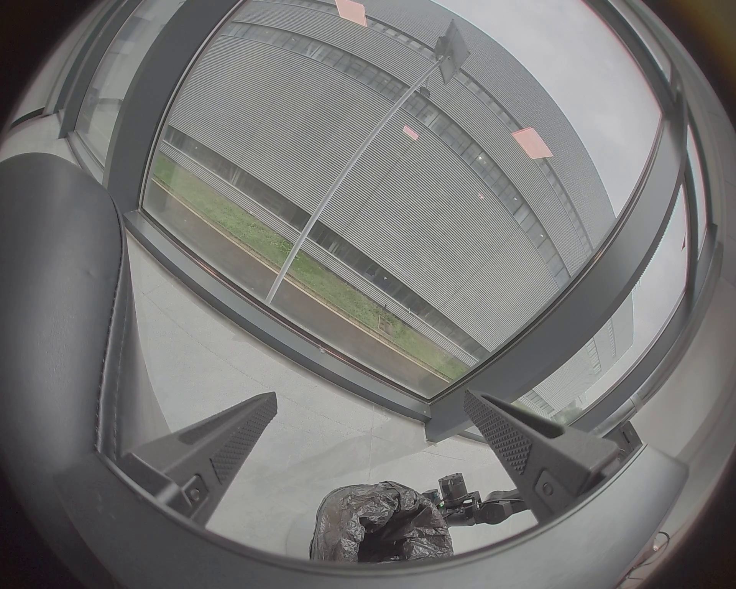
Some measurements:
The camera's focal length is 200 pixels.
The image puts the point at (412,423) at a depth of 26.8in.
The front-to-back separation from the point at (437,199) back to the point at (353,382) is 7.1in.
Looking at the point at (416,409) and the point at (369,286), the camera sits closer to the point at (369,286).
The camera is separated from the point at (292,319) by 24.5in.
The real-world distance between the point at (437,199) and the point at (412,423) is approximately 30.3in.
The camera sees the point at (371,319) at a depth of 23.7in.
